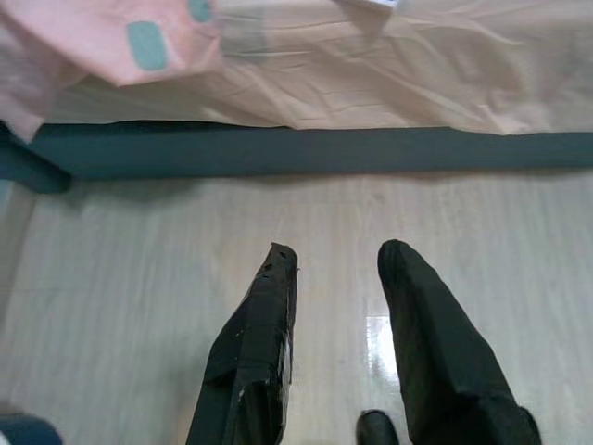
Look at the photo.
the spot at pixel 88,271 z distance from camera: 78.3 cm.
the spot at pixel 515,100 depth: 53.8 cm.
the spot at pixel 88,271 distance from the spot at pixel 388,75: 69.4 cm.
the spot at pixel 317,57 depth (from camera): 47.5 cm.
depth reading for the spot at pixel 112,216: 83.1 cm.
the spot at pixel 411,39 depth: 45.2 cm.
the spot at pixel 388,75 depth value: 50.1 cm.
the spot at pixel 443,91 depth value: 52.3 cm.
